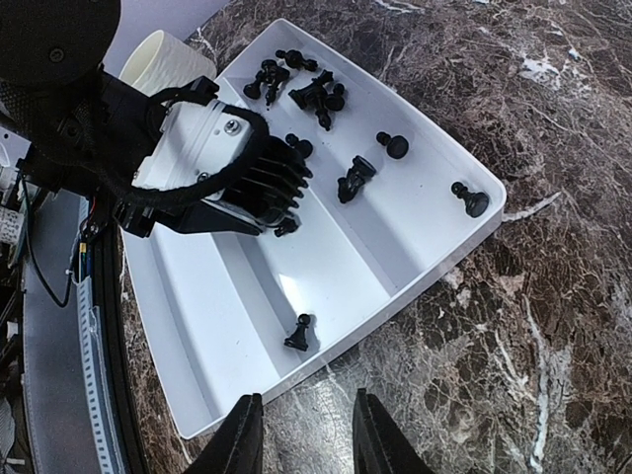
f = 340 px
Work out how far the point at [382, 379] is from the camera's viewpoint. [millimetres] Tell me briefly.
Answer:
Along the camera's viewing axis, the point at [382, 379] is 188 mm out.
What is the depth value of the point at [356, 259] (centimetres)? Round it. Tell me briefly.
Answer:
Seen from the camera, the point at [356, 259] lies at a depth of 21 cm.
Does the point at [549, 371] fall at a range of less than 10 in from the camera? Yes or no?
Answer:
yes
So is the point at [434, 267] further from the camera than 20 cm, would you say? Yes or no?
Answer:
no
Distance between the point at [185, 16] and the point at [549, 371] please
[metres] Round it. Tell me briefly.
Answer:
The estimated distance from the point at [549, 371] to the point at [185, 16] is 0.63 m.
